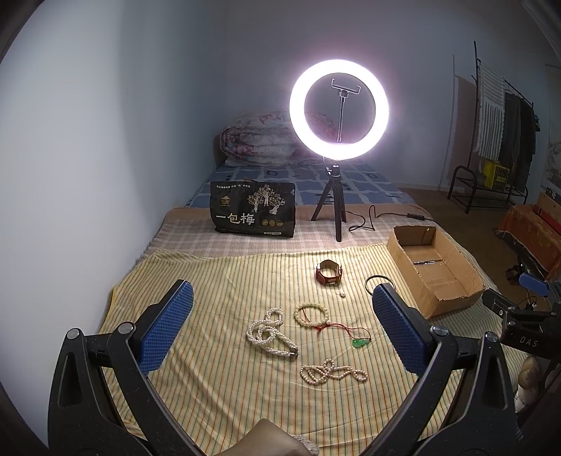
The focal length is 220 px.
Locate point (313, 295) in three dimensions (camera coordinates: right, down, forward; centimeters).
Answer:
(6.6, 14.9, 41.3)

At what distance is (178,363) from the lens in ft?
0.875

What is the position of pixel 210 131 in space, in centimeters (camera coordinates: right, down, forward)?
(-40.7, -52.4, 113.9)

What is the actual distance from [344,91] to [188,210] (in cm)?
61.2

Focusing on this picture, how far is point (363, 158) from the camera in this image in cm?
181.6

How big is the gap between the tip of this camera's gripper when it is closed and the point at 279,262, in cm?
37.5

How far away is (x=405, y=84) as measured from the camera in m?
1.436

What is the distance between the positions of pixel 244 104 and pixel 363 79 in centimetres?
131.7

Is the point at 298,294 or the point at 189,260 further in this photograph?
the point at 189,260

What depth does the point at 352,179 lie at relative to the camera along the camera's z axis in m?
1.103

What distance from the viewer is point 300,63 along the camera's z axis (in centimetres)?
139.4

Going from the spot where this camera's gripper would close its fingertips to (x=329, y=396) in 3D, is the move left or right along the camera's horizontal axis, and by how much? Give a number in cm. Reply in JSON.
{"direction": "right", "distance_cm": 7.1}

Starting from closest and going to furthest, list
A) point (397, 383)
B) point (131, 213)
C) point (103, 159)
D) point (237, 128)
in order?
point (397, 383) → point (103, 159) → point (131, 213) → point (237, 128)

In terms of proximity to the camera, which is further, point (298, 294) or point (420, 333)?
point (298, 294)

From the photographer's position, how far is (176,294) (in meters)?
0.091

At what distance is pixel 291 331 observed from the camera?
34.1 centimetres

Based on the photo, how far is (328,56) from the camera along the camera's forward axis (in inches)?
53.53

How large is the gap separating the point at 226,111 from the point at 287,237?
1.287m

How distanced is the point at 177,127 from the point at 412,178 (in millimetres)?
2122

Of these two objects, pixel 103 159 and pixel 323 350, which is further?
pixel 103 159

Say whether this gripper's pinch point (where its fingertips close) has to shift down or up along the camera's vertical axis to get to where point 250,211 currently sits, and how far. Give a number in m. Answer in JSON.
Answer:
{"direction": "up", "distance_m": 0.062}

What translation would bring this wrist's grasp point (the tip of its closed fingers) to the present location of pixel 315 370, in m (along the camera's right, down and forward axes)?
(0.054, 0.197, 0.144)

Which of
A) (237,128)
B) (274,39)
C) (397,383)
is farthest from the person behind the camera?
(274,39)

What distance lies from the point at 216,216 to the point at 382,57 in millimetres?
1917

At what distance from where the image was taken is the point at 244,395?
0.772 ft

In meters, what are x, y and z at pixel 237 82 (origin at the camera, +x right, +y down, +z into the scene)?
(-0.339, -1.074, 1.410)

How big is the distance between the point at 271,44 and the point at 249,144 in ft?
2.978
